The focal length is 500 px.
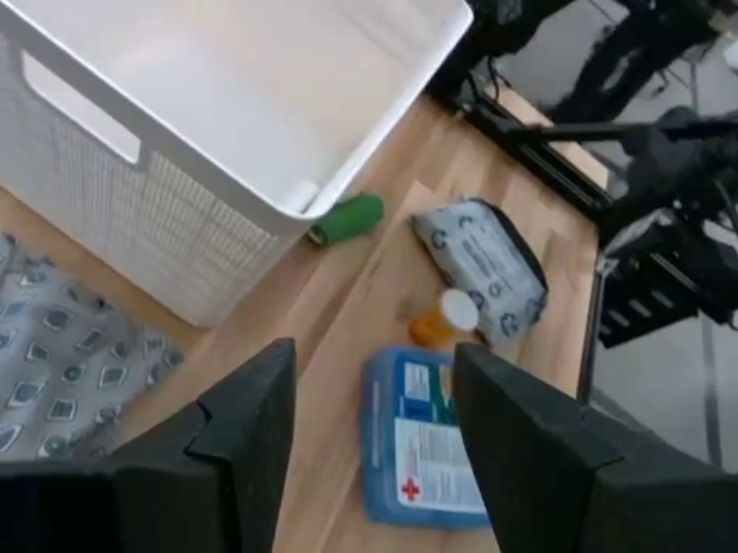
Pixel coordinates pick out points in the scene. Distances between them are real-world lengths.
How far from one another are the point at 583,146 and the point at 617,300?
0.293 metres

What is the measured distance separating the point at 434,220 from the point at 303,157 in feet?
0.571

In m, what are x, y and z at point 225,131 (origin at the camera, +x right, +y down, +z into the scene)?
(-0.159, -0.160, 0.540)

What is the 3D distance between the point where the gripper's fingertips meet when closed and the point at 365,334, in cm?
41.7

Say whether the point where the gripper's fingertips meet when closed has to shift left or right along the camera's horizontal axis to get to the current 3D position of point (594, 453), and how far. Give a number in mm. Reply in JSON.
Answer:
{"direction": "right", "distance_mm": 25}

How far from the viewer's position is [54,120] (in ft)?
0.951

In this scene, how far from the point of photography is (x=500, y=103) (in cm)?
87.2

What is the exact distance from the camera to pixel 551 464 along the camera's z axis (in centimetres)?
7.0

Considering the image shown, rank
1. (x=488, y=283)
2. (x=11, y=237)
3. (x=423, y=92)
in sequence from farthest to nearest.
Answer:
(x=423, y=92) → (x=488, y=283) → (x=11, y=237)

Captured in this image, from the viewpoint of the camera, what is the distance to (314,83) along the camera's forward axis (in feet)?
1.923

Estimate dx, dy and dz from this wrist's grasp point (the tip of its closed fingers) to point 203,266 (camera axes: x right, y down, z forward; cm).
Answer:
(-11.9, -2.7, 23.2)

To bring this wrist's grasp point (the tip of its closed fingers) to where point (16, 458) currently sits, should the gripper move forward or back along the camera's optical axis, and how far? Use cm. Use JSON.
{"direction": "forward", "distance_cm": 15.4}

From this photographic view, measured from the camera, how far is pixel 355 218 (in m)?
0.560

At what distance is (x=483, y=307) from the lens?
58.1cm

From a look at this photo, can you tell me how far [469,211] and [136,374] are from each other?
1.439ft

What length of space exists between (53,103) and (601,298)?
0.736 meters

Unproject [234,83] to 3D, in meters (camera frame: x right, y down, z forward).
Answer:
(-0.160, -0.228, 0.580)

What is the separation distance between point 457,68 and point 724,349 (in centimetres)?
260.6

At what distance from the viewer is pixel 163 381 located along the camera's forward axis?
0.399m

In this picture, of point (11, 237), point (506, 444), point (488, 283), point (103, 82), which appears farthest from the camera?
point (488, 283)

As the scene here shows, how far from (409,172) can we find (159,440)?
2.135 feet

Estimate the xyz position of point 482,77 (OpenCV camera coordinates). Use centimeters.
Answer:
(17.8, -31.7, 80.5)

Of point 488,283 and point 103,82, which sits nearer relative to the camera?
point 103,82

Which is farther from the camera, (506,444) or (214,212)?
(214,212)

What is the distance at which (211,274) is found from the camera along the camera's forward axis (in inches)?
13.59

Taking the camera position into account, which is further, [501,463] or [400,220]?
[400,220]

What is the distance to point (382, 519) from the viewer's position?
1.379 ft
